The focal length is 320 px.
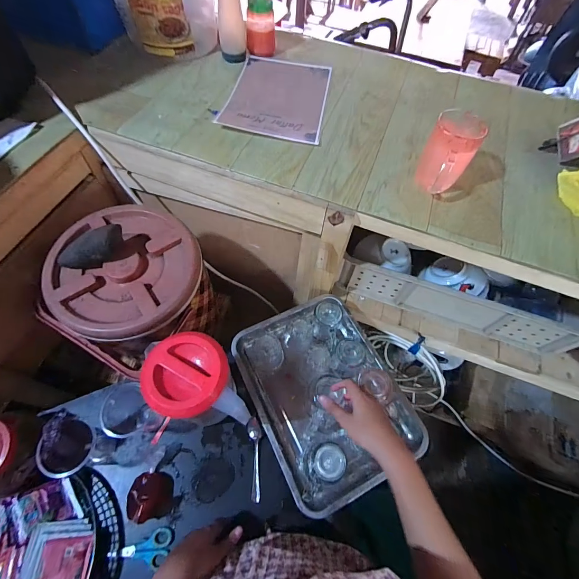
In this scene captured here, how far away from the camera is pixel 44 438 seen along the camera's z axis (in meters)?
0.503

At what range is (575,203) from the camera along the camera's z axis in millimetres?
568

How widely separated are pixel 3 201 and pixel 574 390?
4.079 ft

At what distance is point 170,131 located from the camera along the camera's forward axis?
2.064 ft

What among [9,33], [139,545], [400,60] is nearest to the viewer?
[139,545]

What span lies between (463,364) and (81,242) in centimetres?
125.9

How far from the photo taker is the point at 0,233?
1.807 ft

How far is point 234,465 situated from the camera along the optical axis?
0.614 metres

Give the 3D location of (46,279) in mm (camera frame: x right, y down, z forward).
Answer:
(-430, -17, 558)

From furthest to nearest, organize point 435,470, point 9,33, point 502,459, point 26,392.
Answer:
point 435,470
point 502,459
point 26,392
point 9,33

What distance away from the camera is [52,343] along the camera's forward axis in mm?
718

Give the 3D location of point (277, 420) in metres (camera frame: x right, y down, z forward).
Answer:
(-0.025, 0.271, 0.651)

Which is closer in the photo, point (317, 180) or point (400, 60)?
point (317, 180)

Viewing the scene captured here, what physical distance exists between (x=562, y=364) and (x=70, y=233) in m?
1.117

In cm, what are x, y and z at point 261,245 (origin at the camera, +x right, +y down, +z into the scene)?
(-6.8, -10.8, 77.2)

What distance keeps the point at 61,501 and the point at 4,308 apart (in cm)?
36.6

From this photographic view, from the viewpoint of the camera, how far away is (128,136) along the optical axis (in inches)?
24.88

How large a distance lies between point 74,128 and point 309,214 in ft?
1.626

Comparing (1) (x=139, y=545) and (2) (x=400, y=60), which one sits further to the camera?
(2) (x=400, y=60)

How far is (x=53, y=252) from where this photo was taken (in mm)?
577

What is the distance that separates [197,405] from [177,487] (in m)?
0.251

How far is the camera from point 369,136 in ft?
2.150

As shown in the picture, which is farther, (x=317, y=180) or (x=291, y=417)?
(x=291, y=417)
